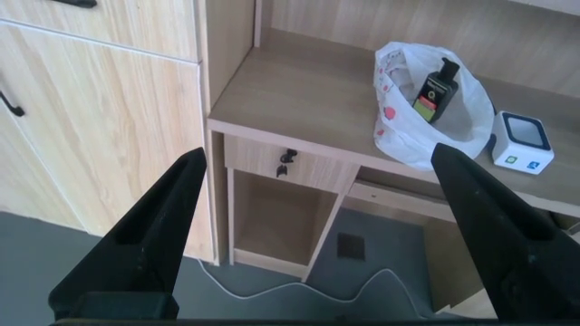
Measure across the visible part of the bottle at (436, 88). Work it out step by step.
Physical span ≈ 5.7 cm
Endpoints: (425, 82), (451, 98)
Span in pixels = √((451 - 425)² + (98 - 82)²) = 31 px
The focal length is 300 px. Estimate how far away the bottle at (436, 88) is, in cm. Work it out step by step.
Depth = focal length × physical span / span in pixels = 300 × 5.7 / 31 = 55.2 cm
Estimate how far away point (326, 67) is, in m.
0.685
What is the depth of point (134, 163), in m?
0.626
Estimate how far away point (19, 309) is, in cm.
79.9
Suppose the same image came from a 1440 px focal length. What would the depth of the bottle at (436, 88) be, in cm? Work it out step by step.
Depth = focal length × physical span / span in pixels = 1440 × 5.7 / 31 = 264.8 cm
